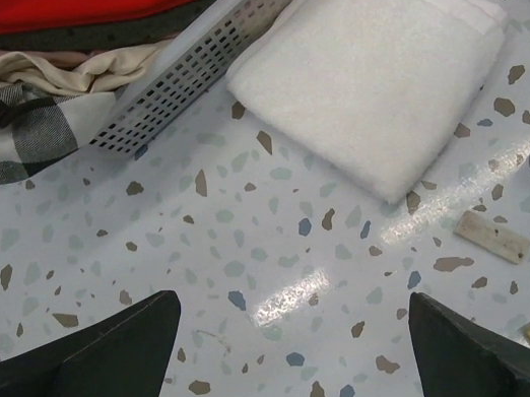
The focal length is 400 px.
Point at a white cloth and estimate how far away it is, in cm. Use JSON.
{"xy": [370, 72], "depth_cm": 32.8}
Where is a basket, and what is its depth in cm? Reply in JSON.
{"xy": [169, 100], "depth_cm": 35.0}
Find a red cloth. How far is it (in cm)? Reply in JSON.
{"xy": [17, 8], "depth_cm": 22.8}
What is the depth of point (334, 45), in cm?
33.5
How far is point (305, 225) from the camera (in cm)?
35.3
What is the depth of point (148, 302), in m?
0.12
